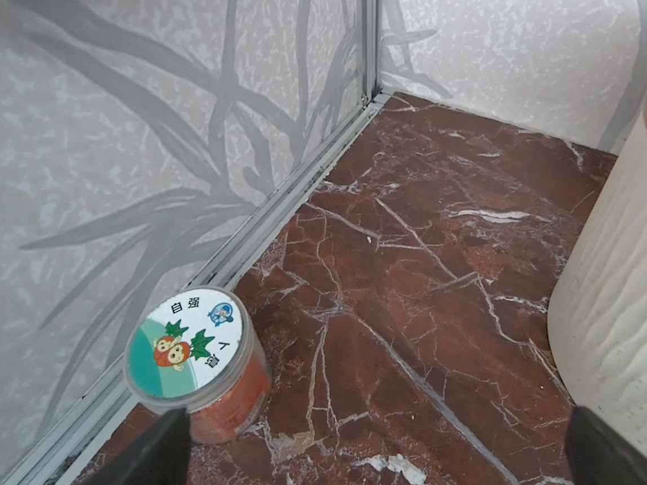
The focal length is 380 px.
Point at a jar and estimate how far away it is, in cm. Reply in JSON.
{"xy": [196, 364], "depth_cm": 25.2}
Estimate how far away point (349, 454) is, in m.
0.296
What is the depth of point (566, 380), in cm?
32.9
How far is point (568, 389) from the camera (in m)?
0.327
